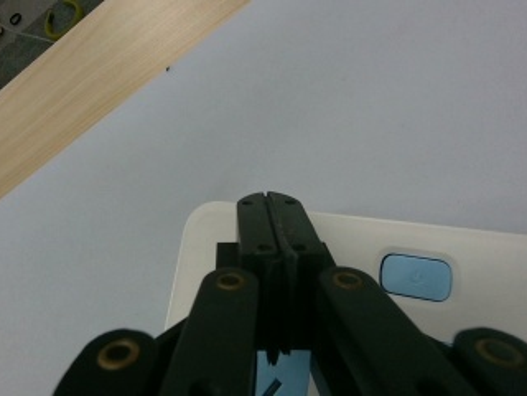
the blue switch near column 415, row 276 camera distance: 99 millimeters
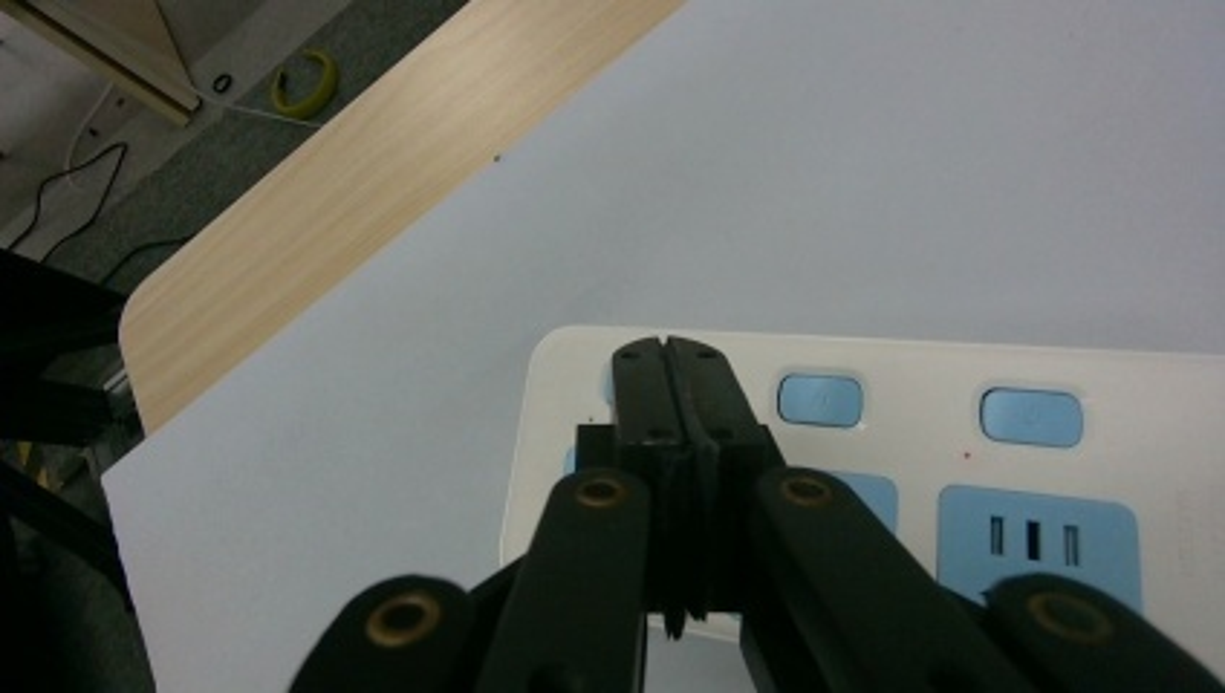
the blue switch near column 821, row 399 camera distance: 142 millimeters
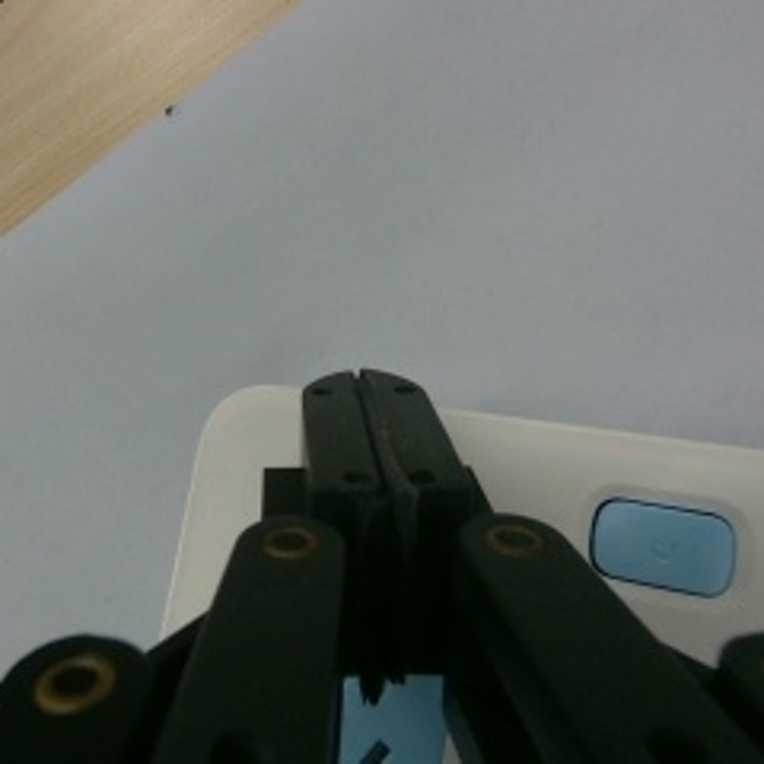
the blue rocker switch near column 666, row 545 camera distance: 96 millimeters
